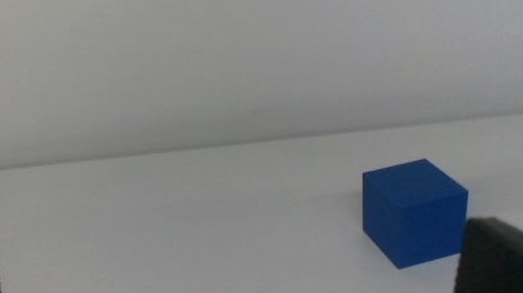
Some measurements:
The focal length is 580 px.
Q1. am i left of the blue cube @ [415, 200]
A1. Yes.

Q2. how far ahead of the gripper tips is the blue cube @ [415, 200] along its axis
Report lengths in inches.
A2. 9.5 inches.

